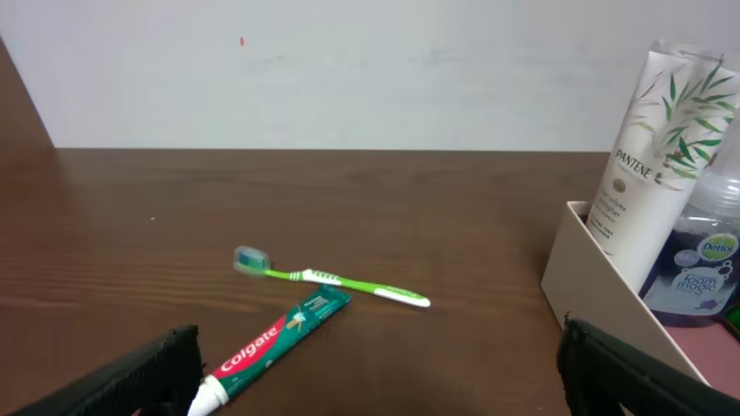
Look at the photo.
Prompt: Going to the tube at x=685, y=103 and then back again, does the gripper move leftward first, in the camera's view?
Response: No

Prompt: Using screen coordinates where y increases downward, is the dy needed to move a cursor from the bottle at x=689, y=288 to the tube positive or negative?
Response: Negative

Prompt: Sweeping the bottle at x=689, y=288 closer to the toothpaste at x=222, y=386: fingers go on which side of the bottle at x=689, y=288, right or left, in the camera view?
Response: Right

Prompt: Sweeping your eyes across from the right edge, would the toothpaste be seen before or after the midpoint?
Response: After

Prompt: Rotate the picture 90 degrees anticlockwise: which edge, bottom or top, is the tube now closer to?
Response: Top

